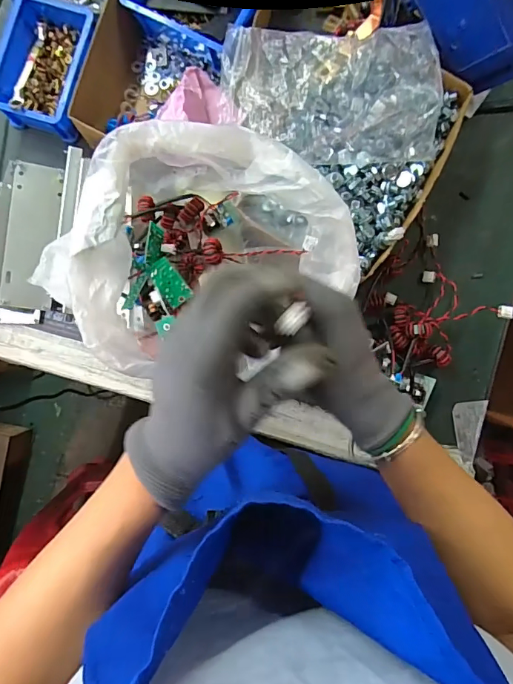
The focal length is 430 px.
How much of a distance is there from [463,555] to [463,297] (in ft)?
1.133

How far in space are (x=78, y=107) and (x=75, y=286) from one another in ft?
0.790

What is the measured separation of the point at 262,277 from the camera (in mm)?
254

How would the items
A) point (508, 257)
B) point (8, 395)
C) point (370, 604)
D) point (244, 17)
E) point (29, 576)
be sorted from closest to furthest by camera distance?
point (370, 604) → point (29, 576) → point (244, 17) → point (508, 257) → point (8, 395)

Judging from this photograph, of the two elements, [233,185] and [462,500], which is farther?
[233,185]

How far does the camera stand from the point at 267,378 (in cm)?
24.4

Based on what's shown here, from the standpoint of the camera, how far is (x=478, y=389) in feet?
1.778

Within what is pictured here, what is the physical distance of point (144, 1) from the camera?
0.521 m

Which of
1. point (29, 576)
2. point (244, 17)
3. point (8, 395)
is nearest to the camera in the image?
point (29, 576)

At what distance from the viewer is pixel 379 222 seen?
0.495 m

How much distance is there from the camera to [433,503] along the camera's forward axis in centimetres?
31.3

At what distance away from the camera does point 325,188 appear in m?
0.398

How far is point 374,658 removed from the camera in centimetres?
19.8

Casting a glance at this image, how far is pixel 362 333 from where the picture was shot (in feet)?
1.033

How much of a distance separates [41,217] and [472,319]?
564 mm

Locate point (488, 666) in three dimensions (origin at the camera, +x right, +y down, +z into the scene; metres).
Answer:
(0.104, 0.145, 0.192)

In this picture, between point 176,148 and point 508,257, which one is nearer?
point 176,148

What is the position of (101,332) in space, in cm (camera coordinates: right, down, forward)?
(-15.1, -0.9, 41.7)

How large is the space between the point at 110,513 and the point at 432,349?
412 millimetres

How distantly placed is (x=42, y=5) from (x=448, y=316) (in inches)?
24.63

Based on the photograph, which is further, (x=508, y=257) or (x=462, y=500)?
(x=508, y=257)

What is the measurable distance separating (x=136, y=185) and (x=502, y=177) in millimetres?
465

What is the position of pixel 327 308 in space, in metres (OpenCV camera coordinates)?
(0.048, -0.023, 0.292)
